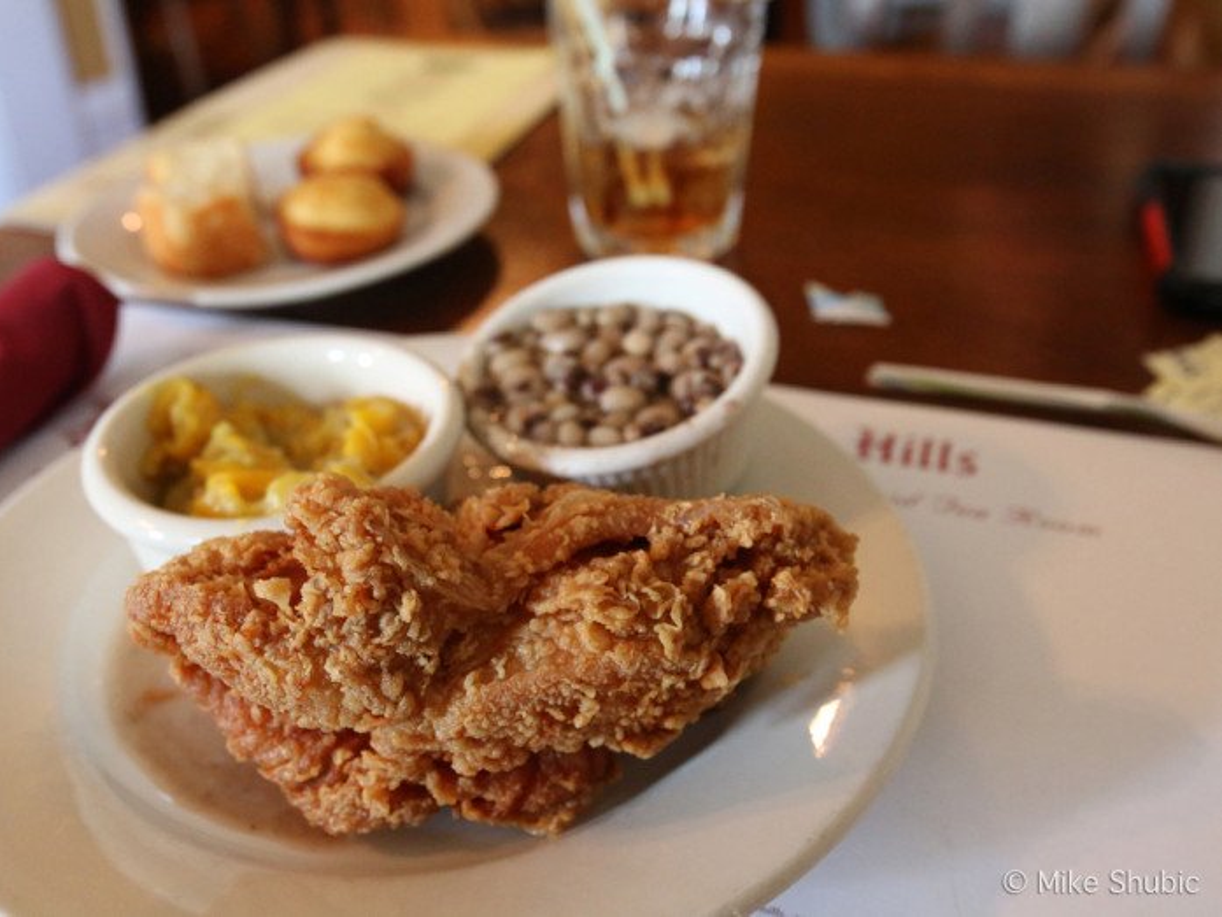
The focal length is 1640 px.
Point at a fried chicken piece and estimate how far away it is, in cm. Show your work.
Pixel: (484, 640)
Edge pixels: (179, 677), (852, 593)
Size in pixels = √((852 - 179)² + (677 - 593)²) = 678 px
True size ≈ 15.0 cm
Distance from the camera = focal length × true size / size in pixels = 1640 × 15.0 / 678 = 36.3 cm
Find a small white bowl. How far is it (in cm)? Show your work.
Pixel: (291, 372)
Edge pixels: (85, 484), (446, 376)
Size in pixels = √((446 - 85)² + (484 - 376)²) = 377 px
True size ≈ 10.5 cm
Distance from the camera = focal length × true size / size in pixels = 1640 × 10.5 / 377 = 45.7 cm
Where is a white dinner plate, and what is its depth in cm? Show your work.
Pixel: (284, 279)
Edge pixels: (67, 262), (495, 206)
Size in pixels = √((495 - 67)² + (262 - 206)²) = 432 px
True size ≈ 16.3 cm
Distance from the camera = focal length × true size / size in pixels = 1640 × 16.3 / 432 = 61.9 cm
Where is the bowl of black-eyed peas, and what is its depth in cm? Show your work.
Pixel: (623, 376)
Edge pixels: (461, 390), (774, 362)
Size in pixels = √((774 - 461)² + (390 - 362)²) = 314 px
True size ≈ 8.9 cm
Distance from the camera = focal length × true size / size in pixels = 1640 × 8.9 / 314 = 46.5 cm
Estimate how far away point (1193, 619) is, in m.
0.42
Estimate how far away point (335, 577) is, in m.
0.35
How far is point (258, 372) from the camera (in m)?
0.48
